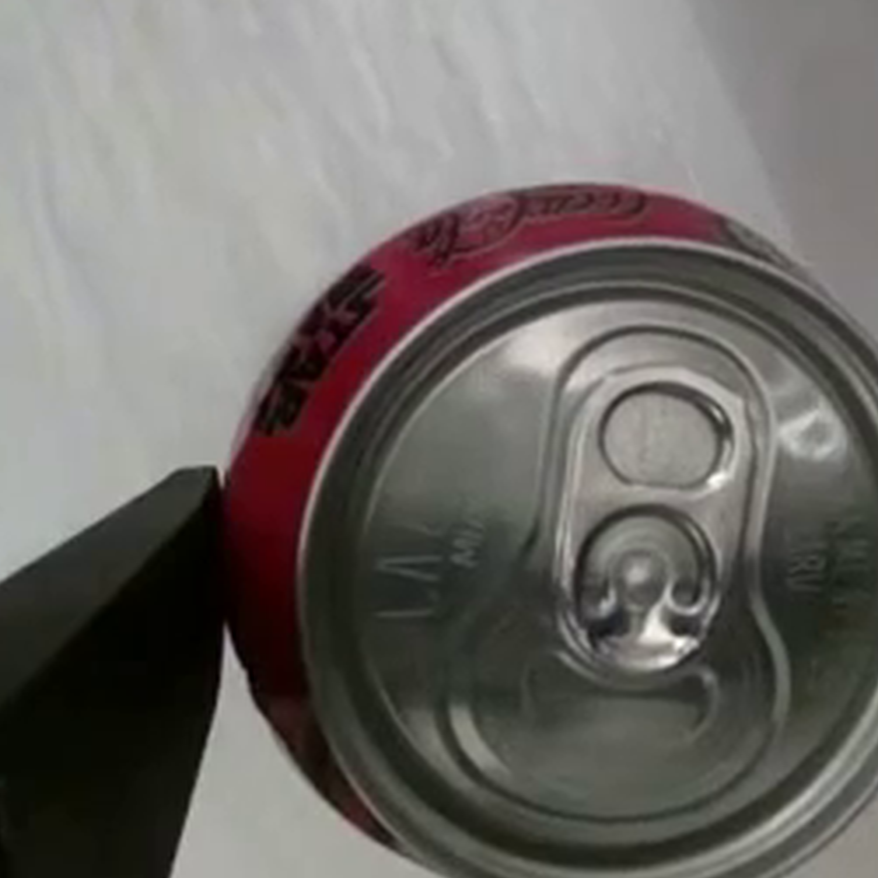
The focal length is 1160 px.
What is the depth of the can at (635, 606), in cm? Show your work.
Real size ≈ 6.2 cm
Opposite edges: (324, 294), (848, 819)
Size in the image = √((848 − 324)² + (819 − 294)²) = 742 px
Distance from the camera = focal length × real size / size in the image = 1160 × 6.2 / 742 = 9.7 cm
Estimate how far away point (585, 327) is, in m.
0.091
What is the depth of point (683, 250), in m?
0.092
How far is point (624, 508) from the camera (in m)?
0.092
